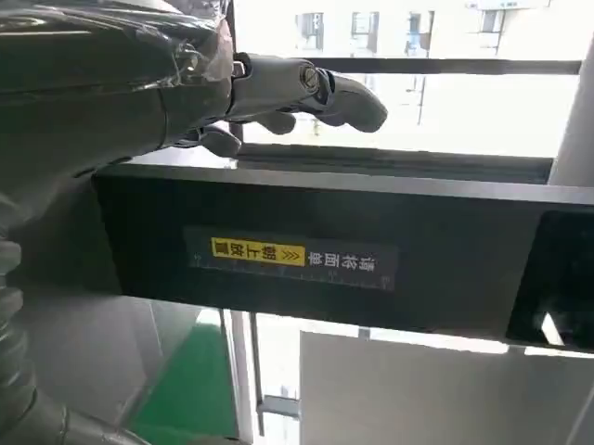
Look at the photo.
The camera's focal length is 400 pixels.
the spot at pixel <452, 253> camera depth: 330 mm
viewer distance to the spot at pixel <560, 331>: 336 mm
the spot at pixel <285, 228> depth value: 351 mm
